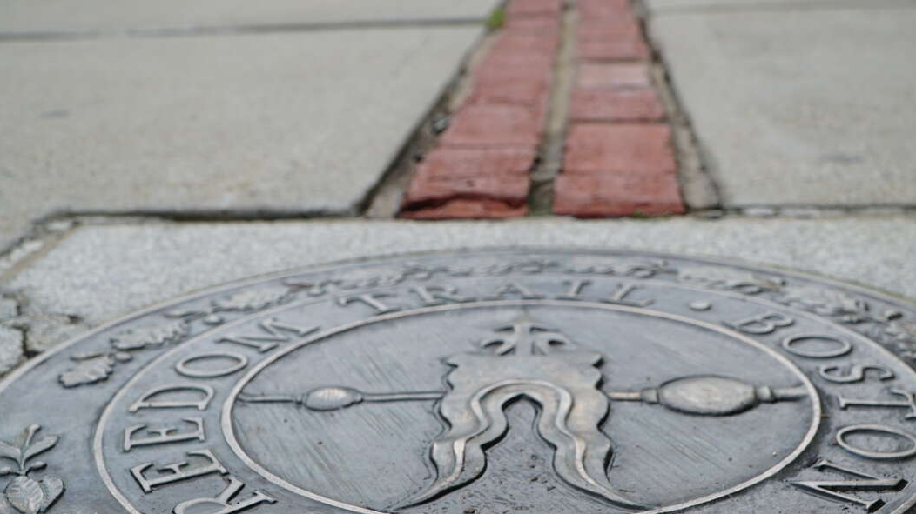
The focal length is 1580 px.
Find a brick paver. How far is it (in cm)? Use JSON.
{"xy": [617, 195], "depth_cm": 114.3}
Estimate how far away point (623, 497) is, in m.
0.703
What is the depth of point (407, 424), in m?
0.773
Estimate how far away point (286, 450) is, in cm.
74.8
